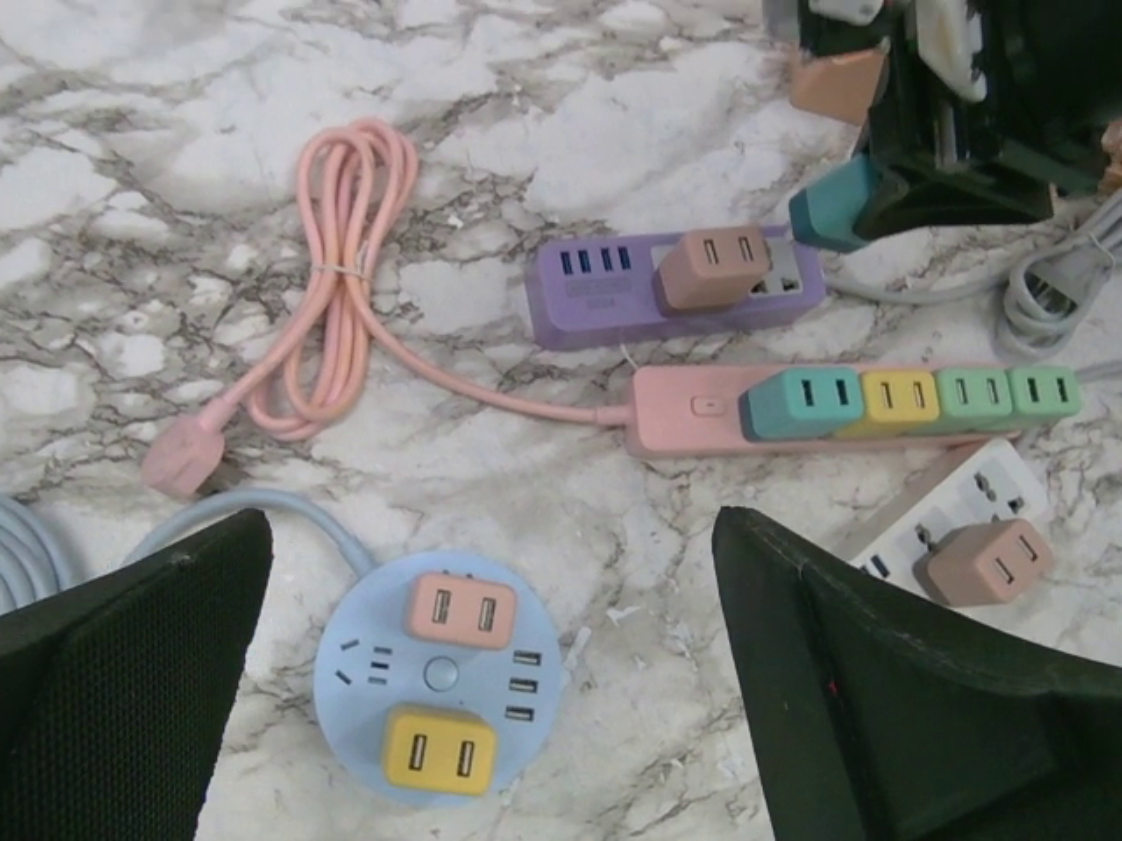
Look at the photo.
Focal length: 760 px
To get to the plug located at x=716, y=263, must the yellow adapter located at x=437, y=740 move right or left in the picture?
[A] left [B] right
B

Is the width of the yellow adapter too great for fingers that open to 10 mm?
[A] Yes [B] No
A

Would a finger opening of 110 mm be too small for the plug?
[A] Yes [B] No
B

